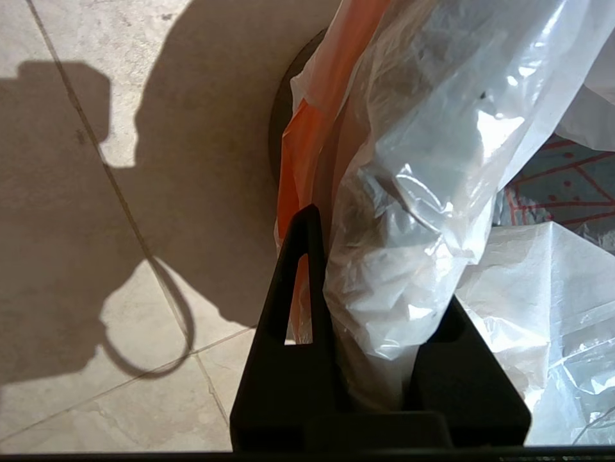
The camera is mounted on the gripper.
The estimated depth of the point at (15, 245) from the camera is 11.2 inches.
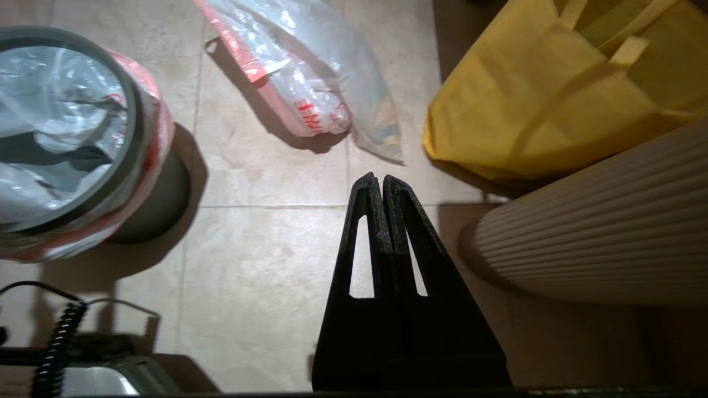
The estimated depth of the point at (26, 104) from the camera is 17.0 inches.
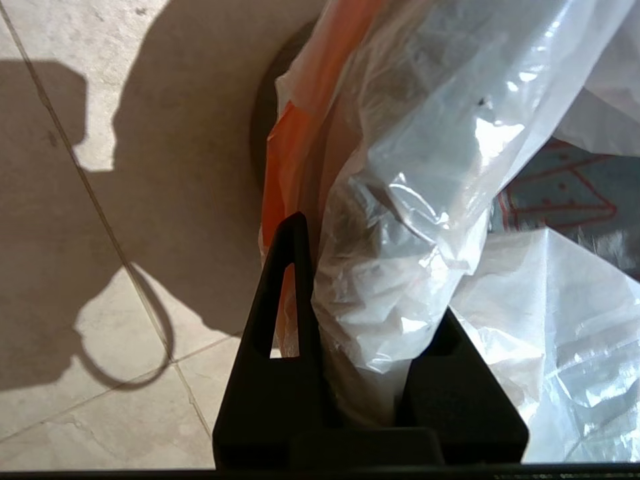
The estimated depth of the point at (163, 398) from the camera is 13.9 inches.
